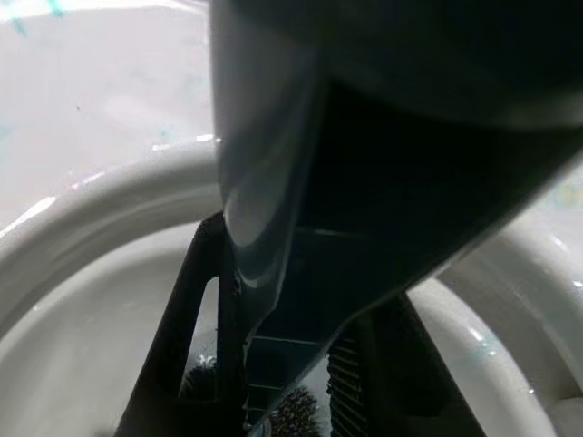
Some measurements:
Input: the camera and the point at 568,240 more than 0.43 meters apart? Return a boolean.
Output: false
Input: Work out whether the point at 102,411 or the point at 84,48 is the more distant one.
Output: the point at 102,411
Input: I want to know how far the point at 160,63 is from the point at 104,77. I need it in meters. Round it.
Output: 0.02 meters
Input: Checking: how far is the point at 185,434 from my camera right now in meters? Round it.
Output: 0.07 meters
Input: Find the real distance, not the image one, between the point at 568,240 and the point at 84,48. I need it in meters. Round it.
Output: 0.19 meters
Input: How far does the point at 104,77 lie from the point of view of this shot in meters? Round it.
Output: 0.20 meters
